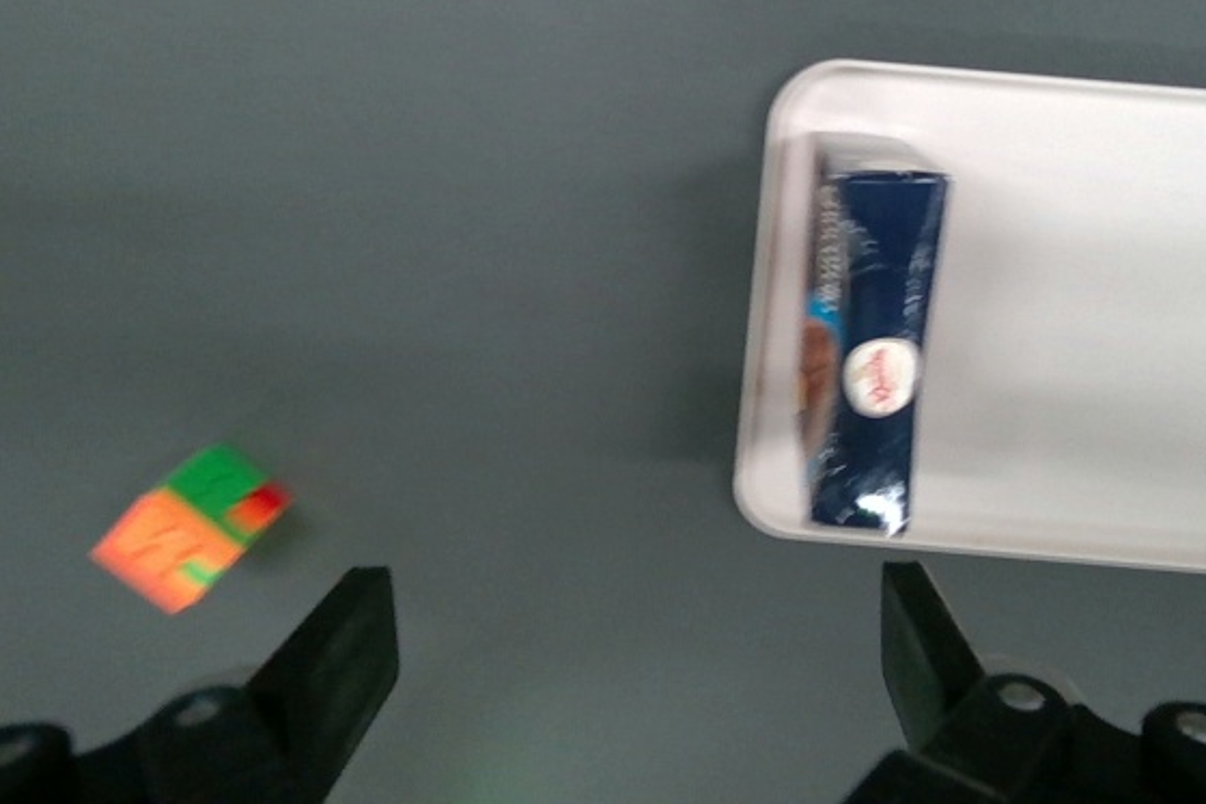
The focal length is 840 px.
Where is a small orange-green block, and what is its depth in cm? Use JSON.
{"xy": [190, 531], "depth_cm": 42.6}
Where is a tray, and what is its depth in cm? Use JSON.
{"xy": [1118, 311], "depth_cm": 41.4}
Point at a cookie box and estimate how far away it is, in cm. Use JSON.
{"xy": [877, 352], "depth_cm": 33.0}
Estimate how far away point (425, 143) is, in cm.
40.1
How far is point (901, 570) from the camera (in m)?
0.140
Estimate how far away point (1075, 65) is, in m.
0.376
